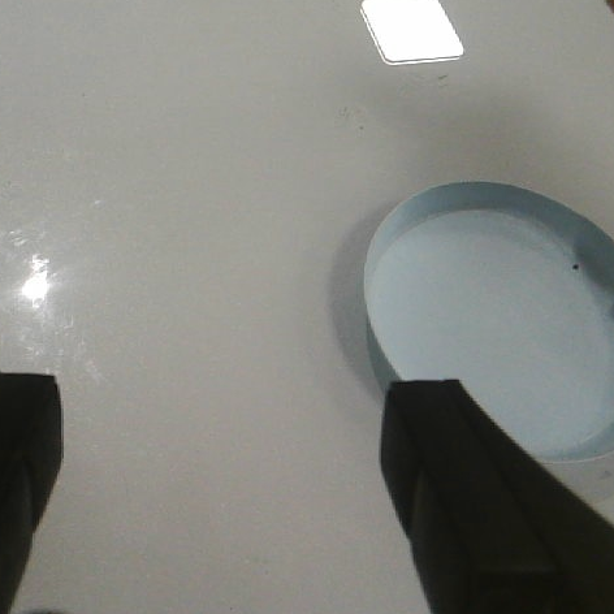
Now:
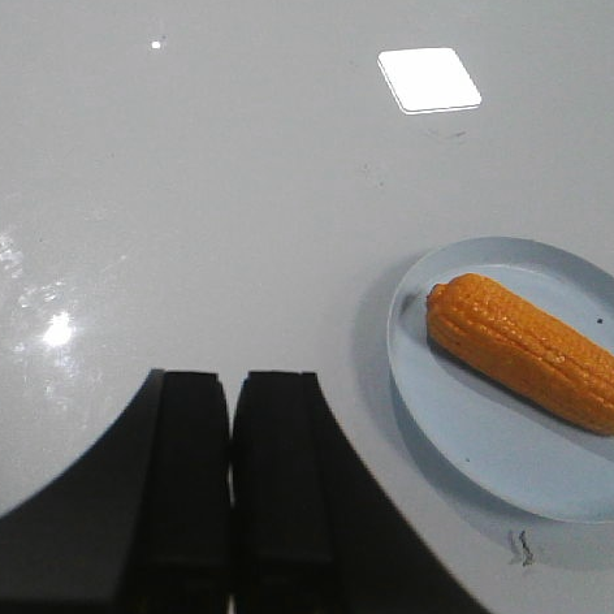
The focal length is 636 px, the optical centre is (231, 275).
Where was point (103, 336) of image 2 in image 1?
[76, 282]
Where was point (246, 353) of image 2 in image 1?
[225, 303]
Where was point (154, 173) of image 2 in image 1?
[127, 115]
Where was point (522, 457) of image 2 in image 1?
[494, 400]
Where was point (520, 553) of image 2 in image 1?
hidden
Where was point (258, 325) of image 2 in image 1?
[234, 272]
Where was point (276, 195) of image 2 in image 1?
[254, 139]
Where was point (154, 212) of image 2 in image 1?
[127, 155]
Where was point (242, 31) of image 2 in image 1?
out of view
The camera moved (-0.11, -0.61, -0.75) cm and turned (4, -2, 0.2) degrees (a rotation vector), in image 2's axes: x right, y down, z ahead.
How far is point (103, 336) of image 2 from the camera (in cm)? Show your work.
Same point in image 1: (76, 282)
Lens distortion: small
Corrected for the turn = (76, 282) rotated by (-4, 2, -0.2) degrees = (99, 327)
Disparity in y = 327 − 336 = -9 px, too small to triangulate
Depth ≈ 38.7 cm
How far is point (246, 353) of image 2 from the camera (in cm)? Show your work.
Same point in image 1: (225, 303)
Lens distortion: small
Corrected for the turn = (225, 303) rotated by (-4, 2, -0.2) degrees = (247, 348)
Disparity in y = 348 − 353 = -5 px, too small to triangulate
Depth ≈ 38.8 cm
